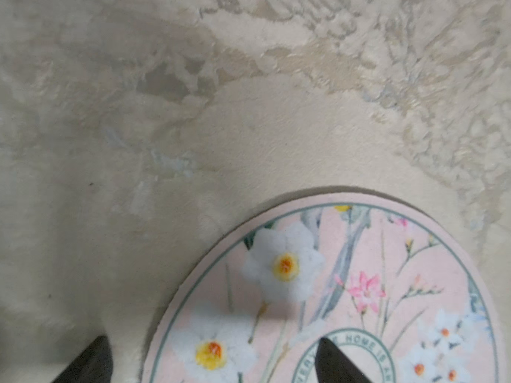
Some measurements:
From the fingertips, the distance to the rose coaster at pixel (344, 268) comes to 59mm.
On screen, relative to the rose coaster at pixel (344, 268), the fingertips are lower.
